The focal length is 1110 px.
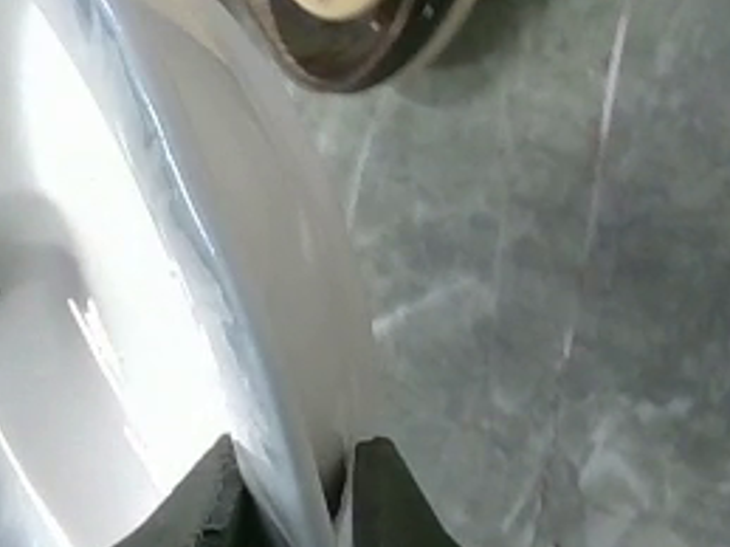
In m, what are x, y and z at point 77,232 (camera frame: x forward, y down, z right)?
(0.216, -0.008, -0.056)

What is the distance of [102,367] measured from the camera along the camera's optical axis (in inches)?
8.90

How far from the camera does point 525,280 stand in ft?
0.953

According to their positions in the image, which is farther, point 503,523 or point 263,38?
point 263,38

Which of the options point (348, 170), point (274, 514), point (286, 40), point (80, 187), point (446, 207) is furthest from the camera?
point (348, 170)

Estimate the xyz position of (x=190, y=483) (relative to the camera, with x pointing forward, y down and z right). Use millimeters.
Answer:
(119, 23, -19)

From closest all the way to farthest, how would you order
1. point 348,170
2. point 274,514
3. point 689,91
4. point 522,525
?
point 274,514 → point 689,91 → point 522,525 → point 348,170

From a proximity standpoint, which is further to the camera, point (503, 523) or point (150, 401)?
point (503, 523)

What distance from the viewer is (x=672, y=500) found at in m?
0.243

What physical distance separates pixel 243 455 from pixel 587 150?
0.169 m

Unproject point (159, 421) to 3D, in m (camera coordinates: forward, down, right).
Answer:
(0.211, 0.028, -0.039)

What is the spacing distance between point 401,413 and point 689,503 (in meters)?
0.133

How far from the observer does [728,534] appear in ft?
0.747

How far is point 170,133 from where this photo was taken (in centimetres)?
10.6

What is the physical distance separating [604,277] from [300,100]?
18.9 cm

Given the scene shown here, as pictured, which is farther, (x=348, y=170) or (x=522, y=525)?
(x=348, y=170)

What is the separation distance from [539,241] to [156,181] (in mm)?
188

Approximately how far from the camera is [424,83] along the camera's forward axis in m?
0.335

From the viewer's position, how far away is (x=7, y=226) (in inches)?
8.68

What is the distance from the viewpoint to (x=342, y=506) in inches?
4.81

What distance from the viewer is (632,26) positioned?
24.9cm

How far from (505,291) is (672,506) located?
0.258ft

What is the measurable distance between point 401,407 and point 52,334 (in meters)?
0.155
